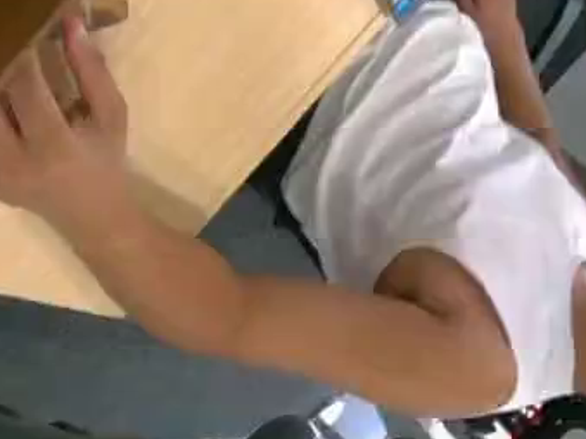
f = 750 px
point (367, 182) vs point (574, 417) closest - point (367, 182)
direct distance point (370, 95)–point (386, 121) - 3.4 cm
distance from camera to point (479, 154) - 84.4 cm
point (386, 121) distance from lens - 86.3 cm
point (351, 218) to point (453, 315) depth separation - 12.5 cm
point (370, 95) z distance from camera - 86.2 cm
